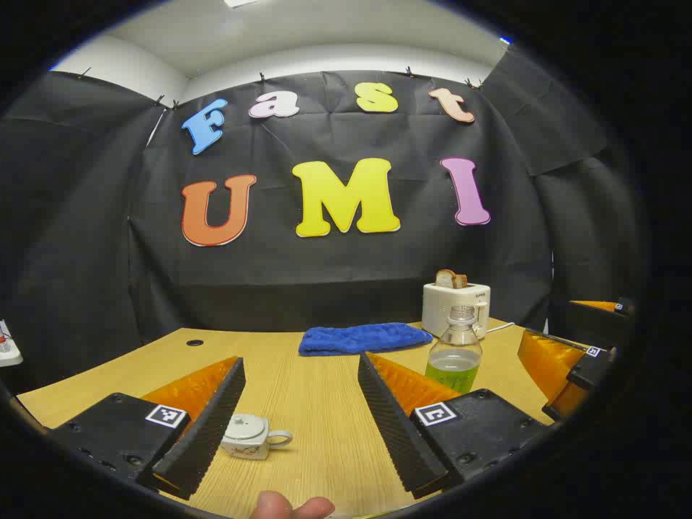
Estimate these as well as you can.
The scene depth at the wooden table near <315, 403> is 29.9 cm.
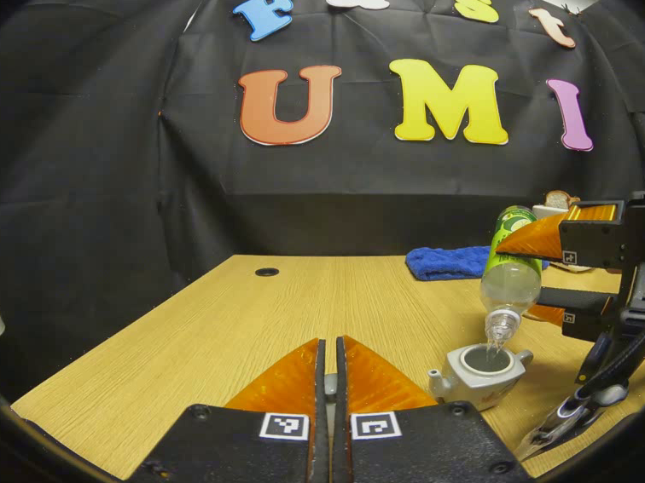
The scene depth at the wooden table near <226, 333> is 31.9 cm.
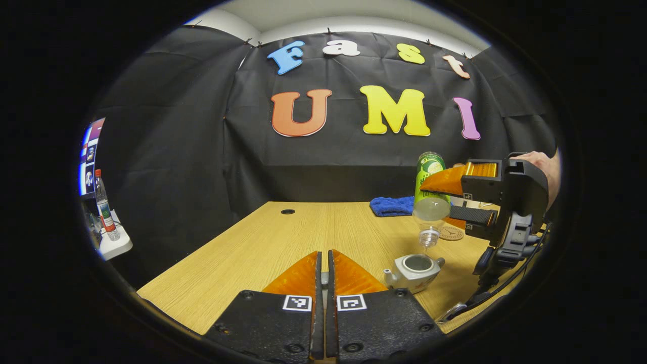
The scene depth at the white teapot near <415, 271> is 14.2 cm.
